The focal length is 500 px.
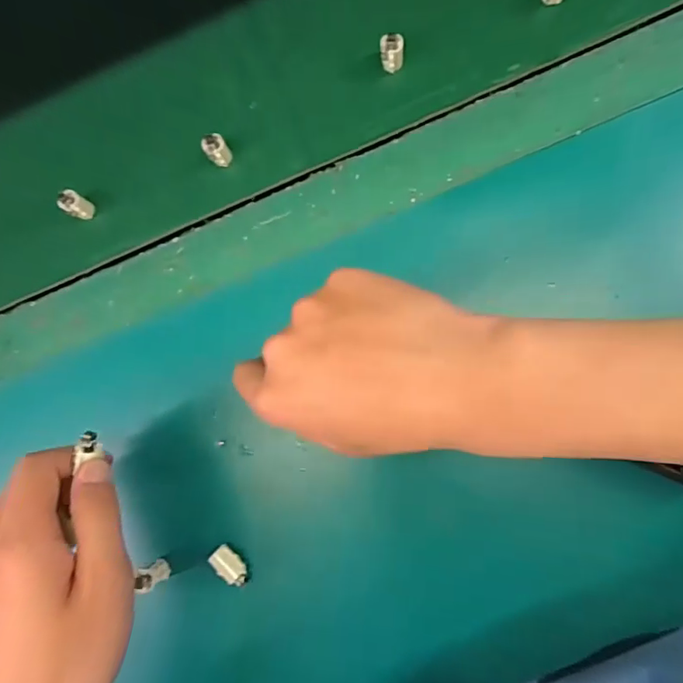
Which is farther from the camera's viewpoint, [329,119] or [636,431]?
[329,119]

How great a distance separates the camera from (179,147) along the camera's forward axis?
1.189ft

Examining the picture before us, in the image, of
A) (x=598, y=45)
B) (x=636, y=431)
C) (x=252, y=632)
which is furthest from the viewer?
(x=252, y=632)

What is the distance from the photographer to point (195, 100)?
35.8 centimetres

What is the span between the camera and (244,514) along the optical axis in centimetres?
38.2

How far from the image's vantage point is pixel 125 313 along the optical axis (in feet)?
1.152

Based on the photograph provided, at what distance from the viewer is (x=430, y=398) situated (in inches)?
7.69

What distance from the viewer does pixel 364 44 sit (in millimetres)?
358

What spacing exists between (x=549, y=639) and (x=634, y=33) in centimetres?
40.6

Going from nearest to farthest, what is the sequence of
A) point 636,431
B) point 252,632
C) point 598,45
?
point 636,431, point 598,45, point 252,632

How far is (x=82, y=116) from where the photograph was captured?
0.358 meters

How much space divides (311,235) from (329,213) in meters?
0.019

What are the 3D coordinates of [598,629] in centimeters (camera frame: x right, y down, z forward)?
(16.5, 18.5, 32.1)

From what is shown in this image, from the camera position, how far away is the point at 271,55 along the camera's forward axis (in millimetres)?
355

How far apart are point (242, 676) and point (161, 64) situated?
1.467 feet

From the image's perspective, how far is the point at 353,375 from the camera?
0.206 metres

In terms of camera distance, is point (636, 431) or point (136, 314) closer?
point (636, 431)

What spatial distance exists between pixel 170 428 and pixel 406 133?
26.3 cm

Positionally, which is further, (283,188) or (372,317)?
(283,188)

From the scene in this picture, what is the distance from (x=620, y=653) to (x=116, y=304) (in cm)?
39.7

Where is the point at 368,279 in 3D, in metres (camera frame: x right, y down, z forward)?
(0.012, -0.028, 0.229)

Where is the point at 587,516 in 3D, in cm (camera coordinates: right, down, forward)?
(17.4, 12.4, 35.2)

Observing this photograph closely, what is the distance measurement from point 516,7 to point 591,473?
13.19 inches
